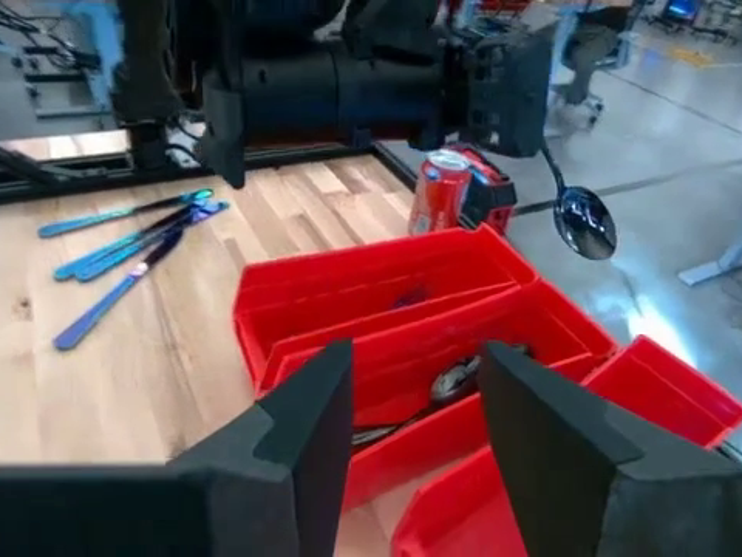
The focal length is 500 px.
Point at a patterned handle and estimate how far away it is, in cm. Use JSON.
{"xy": [68, 339], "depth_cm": 49.5}
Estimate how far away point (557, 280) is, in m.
2.38
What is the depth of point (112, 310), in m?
0.54
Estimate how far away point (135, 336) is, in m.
0.51
